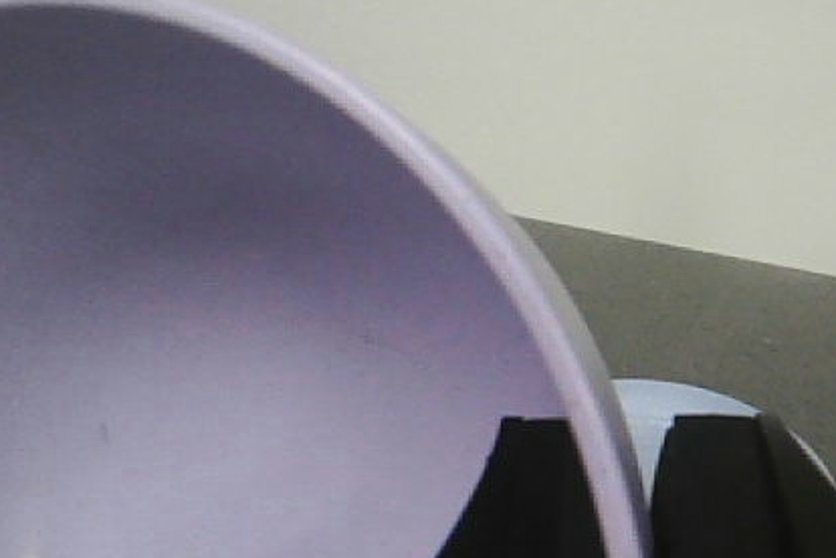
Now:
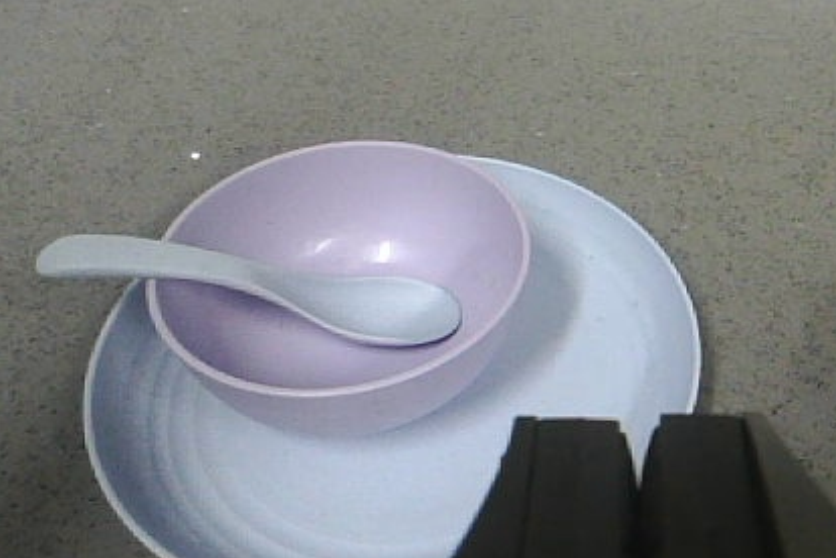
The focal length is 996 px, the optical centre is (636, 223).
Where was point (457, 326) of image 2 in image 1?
hidden
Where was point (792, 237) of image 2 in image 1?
out of view
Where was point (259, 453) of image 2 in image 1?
hidden
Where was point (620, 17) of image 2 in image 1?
[766, 302]
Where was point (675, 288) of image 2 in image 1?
hidden
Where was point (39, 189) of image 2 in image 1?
hidden
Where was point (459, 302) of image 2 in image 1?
hidden
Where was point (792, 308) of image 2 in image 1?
out of view
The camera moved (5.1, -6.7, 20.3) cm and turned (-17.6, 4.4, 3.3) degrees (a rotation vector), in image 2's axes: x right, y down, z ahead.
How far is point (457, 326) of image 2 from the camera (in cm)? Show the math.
Match in image 1: hidden, so can't triangulate
Depth ≈ 39.8 cm
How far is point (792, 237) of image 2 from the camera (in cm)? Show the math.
Match in image 1: out of view, so can't triangulate
Depth ≈ 47.1 cm
